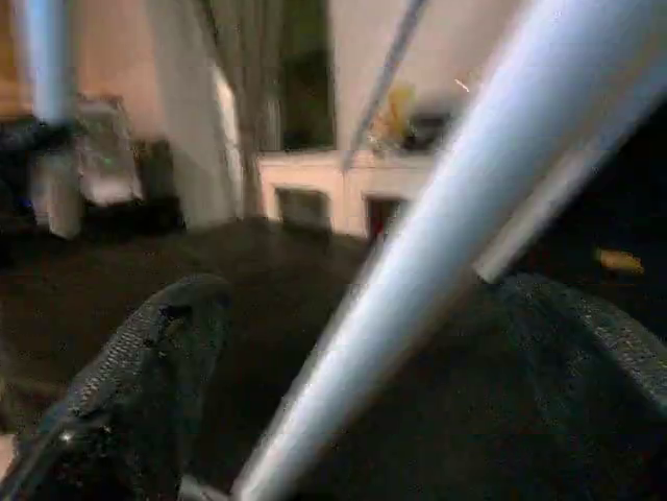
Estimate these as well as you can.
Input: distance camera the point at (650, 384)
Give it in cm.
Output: 6.3cm
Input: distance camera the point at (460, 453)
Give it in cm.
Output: 27.6cm
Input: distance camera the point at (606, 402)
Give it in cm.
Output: 7.0cm
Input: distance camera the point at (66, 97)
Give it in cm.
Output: 35.0cm
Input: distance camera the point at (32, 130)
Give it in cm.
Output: 34.3cm
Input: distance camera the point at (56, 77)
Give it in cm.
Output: 34.1cm
